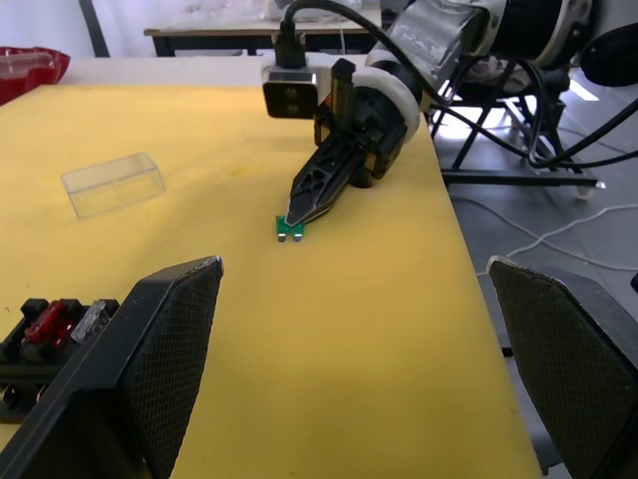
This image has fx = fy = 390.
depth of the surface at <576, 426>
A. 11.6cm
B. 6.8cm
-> B
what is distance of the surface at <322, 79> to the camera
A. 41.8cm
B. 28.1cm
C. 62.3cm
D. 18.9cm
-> B
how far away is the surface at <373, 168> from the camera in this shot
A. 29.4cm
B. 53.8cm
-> A
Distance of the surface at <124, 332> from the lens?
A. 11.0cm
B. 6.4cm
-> B
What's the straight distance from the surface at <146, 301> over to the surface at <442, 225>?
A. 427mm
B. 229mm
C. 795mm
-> B
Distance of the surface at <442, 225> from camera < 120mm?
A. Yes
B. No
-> B
